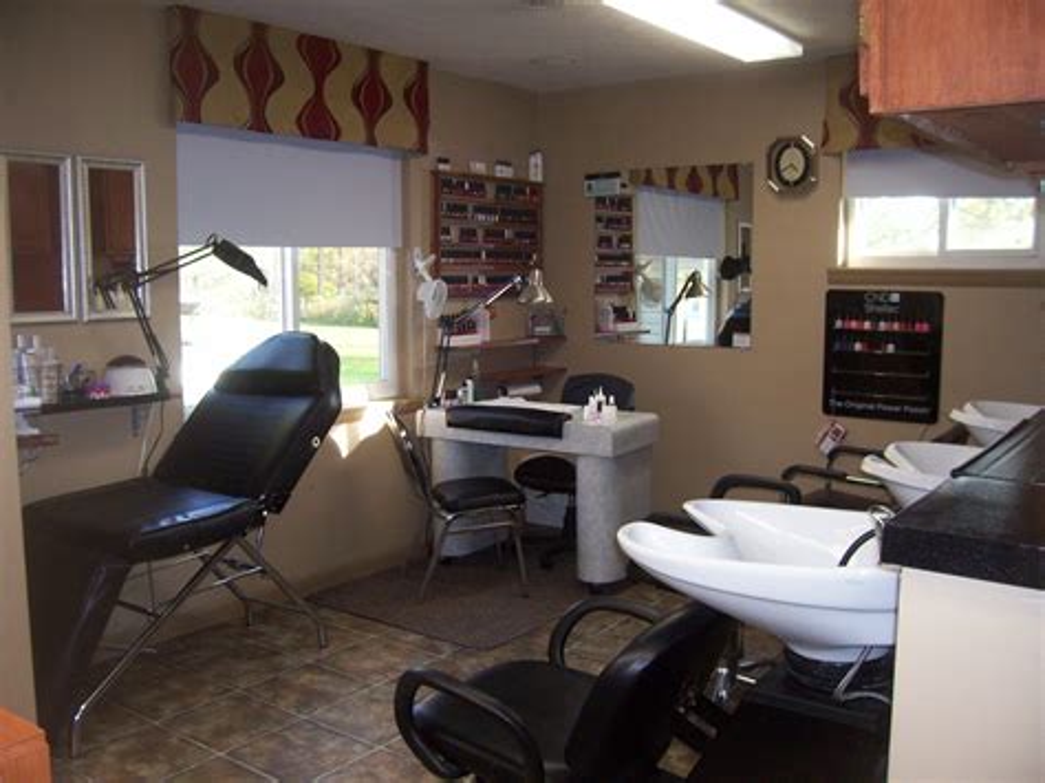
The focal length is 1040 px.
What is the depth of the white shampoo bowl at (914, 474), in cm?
310.9
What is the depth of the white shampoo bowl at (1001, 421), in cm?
378.9
